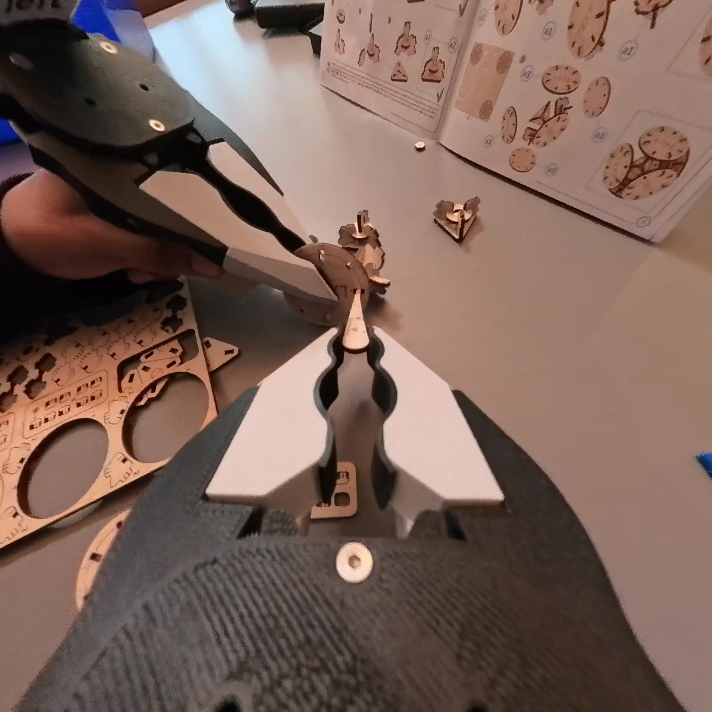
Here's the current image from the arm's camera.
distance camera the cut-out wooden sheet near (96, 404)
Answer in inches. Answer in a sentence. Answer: Relative to the camera, the cut-out wooden sheet near (96, 404) sits at a depth of 7.3 in.
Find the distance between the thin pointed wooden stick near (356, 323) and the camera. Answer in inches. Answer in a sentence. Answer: The thin pointed wooden stick near (356, 323) is at a depth of 5.5 in.
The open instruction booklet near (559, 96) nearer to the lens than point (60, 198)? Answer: nope
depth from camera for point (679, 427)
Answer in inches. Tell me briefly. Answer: Point (679, 427) is at a depth of 5.7 in.
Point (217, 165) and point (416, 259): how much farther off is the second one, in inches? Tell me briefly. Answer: The extra depth of point (416, 259) over point (217, 165) is 2.3 in.
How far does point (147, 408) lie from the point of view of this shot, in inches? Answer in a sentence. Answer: The distance from the camera to point (147, 408) comes out to 7.3 in.
